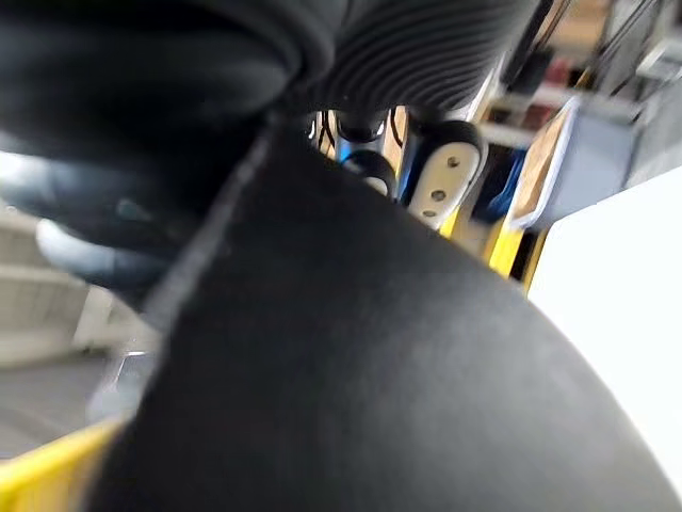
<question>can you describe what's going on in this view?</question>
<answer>a big, blurry black object fills most of the frame, with a ribbed dark part at the top. behind it there's a cluttered indoor area with yellow edges, a grey bin and some other equipment. a bright white surface shows on the right.</answer>
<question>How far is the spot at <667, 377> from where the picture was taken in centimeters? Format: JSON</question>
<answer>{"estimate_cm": 15.5}</answer>
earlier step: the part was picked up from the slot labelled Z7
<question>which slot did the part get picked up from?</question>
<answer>it was picked up from slot Z7.</answer>
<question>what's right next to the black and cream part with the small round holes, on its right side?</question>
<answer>something dark blue</answer>
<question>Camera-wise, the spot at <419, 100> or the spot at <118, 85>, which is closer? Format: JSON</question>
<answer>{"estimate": "spot at <118, 85>"}</answer>
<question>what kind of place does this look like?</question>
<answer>a cluttered indoor workspace</answer>
